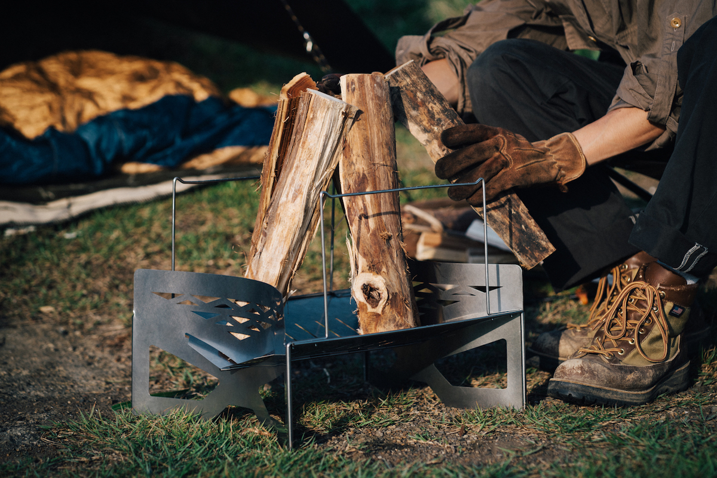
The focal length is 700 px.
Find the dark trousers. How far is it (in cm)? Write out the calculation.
Position in the image: (548, 112)
Endpoints: (520, 39), (600, 272)
Apparent size = √((600 - 520)² + (272 - 39)²) = 246 px
Real size ≈ 39.7 cm
Depth = focal length · real size / apparent size = 700 · 39.7 / 246 = 113.0 cm
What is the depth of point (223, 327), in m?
0.883
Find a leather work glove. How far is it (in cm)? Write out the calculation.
Position in the image: (505, 161)
Endpoints: (437, 161), (585, 161)
Apparent size = 585 - 437 = 148 px
Real size ≈ 21.0 cm
Depth = focal length · real size / apparent size = 700 · 21.0 / 148 = 99.3 cm
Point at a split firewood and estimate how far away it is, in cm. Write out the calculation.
Position in the image: (373, 209)
Endpoints: (362, 76), (384, 330)
Apparent size = √((384 - 362)² + (330 - 76)²) = 255 px
Real size ≈ 33.9 cm
Depth = focal length · real size / apparent size = 700 · 33.9 / 255 = 93.1 cm
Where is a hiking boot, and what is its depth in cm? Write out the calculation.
Position in the image: (632, 345)
Endpoints: (584, 403), (685, 282)
Apparent size = √((685 - 584)² + (403 - 282)²) = 158 px
Real size ≈ 21.8 cm
Depth = focal length · real size / apparent size = 700 · 21.8 / 158 = 96.6 cm
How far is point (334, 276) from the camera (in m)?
1.566
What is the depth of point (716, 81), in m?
0.886
